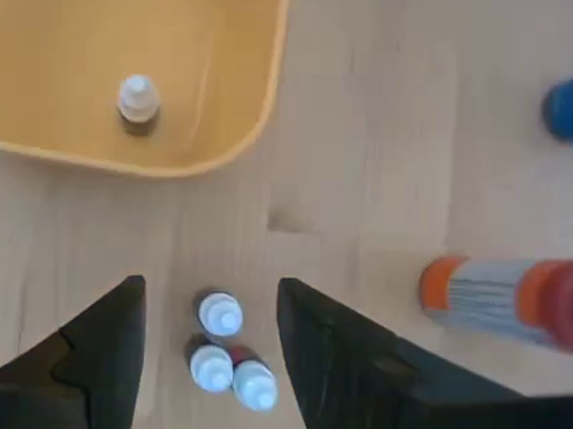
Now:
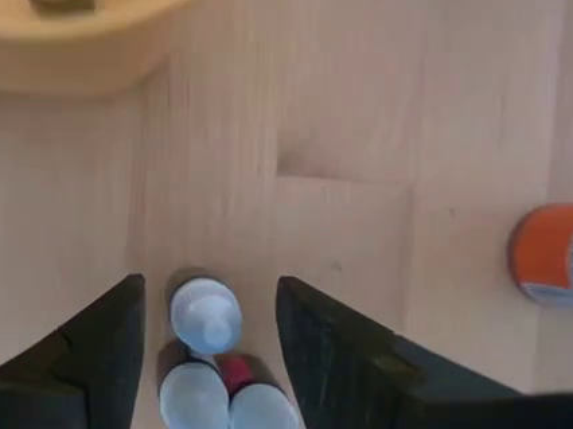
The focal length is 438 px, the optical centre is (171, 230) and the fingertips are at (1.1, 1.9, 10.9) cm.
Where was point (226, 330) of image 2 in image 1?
[234, 323]
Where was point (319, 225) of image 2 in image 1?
[295, 261]
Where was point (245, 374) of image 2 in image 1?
[245, 354]
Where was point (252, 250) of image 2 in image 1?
[251, 275]
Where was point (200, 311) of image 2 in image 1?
[217, 313]
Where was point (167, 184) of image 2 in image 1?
[197, 233]
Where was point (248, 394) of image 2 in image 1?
[245, 366]
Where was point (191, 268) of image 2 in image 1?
[212, 286]
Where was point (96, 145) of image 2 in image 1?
[151, 208]
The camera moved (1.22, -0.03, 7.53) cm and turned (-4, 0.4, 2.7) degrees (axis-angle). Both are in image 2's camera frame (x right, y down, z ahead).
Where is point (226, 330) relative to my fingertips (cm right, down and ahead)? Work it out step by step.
Same point in image 1: (234, 323)
Lens distortion: small
Corrected for the turn = (234, 323) rotated by (4, -0.4, -2.7) degrees = (234, 288)
Parallax in y = 288 − 330 = -42 px
Pixels from centre = 288 − 230 = 58 px
Depth = (focal length × move down − pixels from centre × move ahead) ÷ parallax = (438 × (-0.03) − 58 × 7.53) ÷ (-42) = (-13.14 − 436.74) ÷ (-42) = -449.88 ÷ (-42) = 10.7 cm
Right of the camera = (x − centre x) × depth ÷ focal length = (226 − 171) × 10.7 ÷ 438 = 1.3 cm
Down from the camera = (y − centre y) × depth ÷ focal length = (330 − 230) × 10.7 ÷ 438 = 2.4 cm
From the fingertips = (right, down, depth) − fingertips = (1.3, 2.4, 10.7) − (1.1, 1.9, 10.9) = (0.2, 0.5, -0.2) cm
Would the fingertips close on that exact spot? yes
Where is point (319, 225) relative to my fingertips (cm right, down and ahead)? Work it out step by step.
Same point in image 1: (295, 261)
Lens distortion: small
Corrected for the turn = (295, 261) rotated by (4, -0.4, -2.7) degrees = (292, 225)
Parallax in x = 292 − 319 = -27 px
Pixels from centre = 292 − 171 = 121 px
Depth = (focal length × move right − pixels from centre × move ahead) ÷ parallax = (438 × 1.22 − 121 × 7.53) ÷ (-27) = (534.36 − 911.13) ÷ (-27) = -376.77 ÷ (-27) = 14.0 cm
Right of the camera = (x − centre x) × depth ÷ focal length = (319 − 171) × 14.0 ÷ 438 = 4.7 cm
Down from the camera = (y − centre y) × depth ÷ focal length = (225 − 230) × 14.0 ÷ 438 = -0.2 cm
From the fingertips = (right, down, depth) − fingertips = (4.7, -0.2, 14.0) − (1.1, 1.9, 10.9) = (3.6, -2.1, 3.1) cm
Would the fingertips close on that exact spot? no
